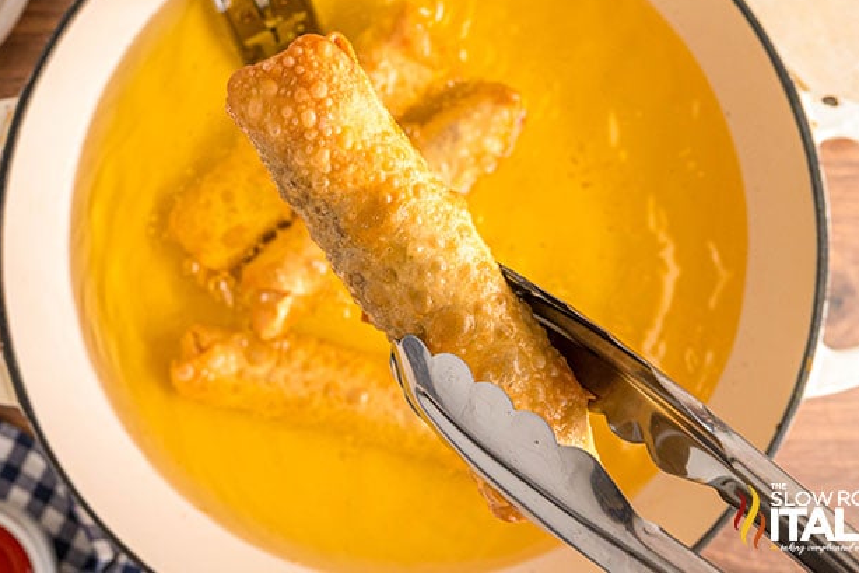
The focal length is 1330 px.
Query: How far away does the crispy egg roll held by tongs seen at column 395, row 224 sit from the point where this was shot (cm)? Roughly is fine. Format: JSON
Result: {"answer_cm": 38}
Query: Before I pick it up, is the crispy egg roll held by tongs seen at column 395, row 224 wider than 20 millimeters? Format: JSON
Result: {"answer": true}
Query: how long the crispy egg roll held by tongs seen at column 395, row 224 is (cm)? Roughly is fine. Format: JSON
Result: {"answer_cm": 14}
